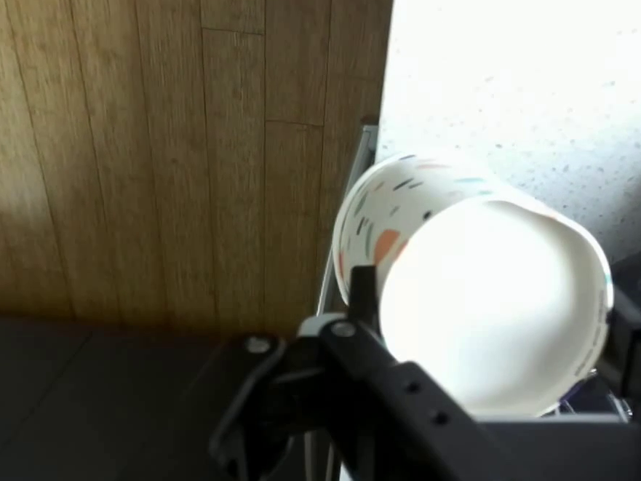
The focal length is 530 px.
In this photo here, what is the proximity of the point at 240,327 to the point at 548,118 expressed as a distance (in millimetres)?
1405

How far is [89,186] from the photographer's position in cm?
143.0

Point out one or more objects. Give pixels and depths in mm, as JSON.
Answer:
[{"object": "bench", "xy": [532, 84], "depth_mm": 277}]

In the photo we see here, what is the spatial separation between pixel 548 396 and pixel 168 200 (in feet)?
4.44

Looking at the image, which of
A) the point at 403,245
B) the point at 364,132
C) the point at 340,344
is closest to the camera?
the point at 340,344

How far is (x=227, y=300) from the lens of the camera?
1.56 meters

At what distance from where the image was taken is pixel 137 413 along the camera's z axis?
4.196 feet

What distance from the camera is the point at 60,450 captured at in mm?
1166

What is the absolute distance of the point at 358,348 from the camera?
11.4 cm

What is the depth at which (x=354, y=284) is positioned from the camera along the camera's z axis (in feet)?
0.49

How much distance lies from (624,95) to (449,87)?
0.10m

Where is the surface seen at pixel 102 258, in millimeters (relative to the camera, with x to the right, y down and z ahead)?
(-591, 50, 1535)

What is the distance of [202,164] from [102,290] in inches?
20.44

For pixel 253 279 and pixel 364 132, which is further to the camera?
pixel 253 279

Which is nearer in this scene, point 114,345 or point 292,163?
point 292,163

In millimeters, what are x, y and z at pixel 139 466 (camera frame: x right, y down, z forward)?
(-28, 35, 85)

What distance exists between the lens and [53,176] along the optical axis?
1429 millimetres

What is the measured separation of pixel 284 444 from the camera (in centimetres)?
12.0
